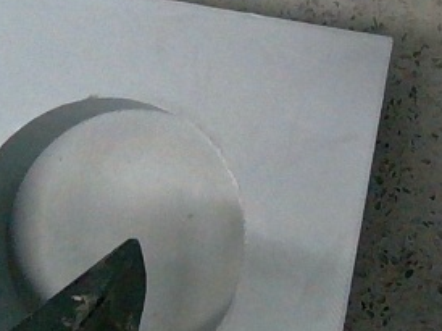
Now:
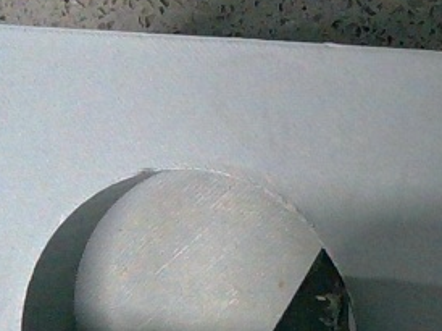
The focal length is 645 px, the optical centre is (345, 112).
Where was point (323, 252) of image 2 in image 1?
on the gripper
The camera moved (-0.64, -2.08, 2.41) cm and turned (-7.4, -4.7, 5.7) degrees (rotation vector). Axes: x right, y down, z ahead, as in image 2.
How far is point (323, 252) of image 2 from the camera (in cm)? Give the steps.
Same point in image 1: it moves with the camera, so can't triangulate
Depth ≈ 9.2 cm
